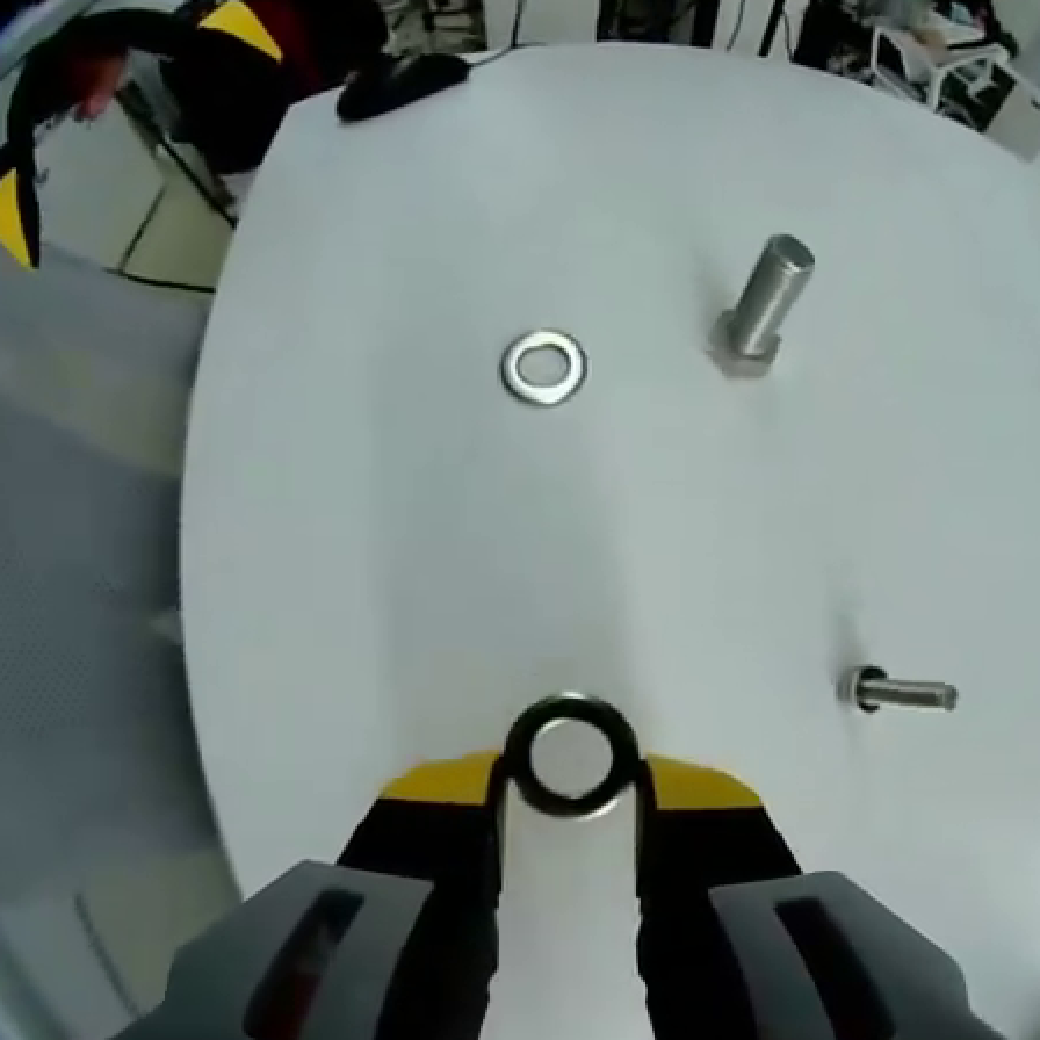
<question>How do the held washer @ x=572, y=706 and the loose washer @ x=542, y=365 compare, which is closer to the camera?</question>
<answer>The held washer</answer>
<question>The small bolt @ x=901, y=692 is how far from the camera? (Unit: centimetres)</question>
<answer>13.4 centimetres</answer>
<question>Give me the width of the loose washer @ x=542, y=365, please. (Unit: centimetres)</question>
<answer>3.6 centimetres</answer>
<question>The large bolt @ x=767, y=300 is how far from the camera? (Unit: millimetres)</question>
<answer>153 millimetres</answer>
